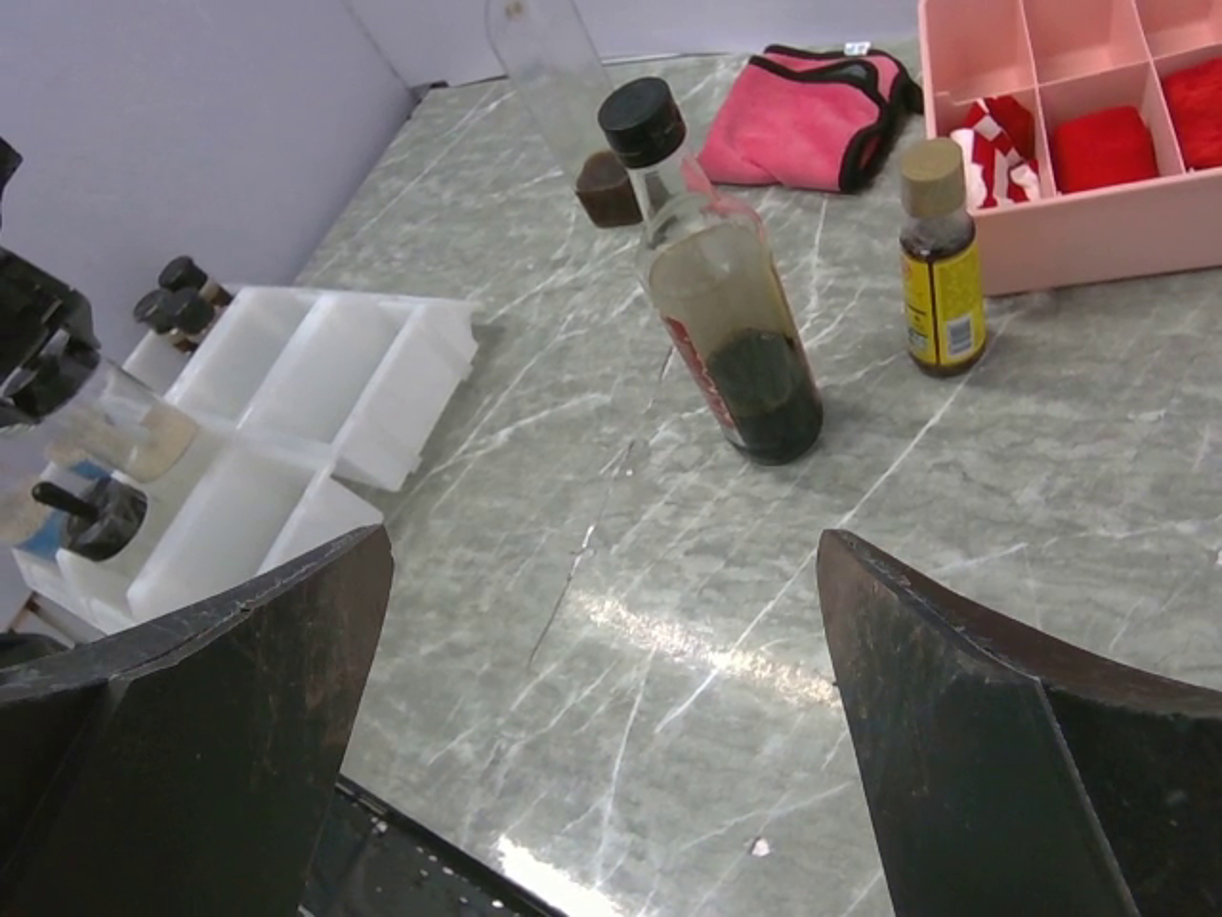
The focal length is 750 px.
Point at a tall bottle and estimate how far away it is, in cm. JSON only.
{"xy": [711, 277], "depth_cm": 34.7}
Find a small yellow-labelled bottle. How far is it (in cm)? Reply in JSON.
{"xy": [944, 297], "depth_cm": 40.3}
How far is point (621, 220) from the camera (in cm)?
65.0
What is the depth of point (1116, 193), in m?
0.384
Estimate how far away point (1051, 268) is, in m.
0.442
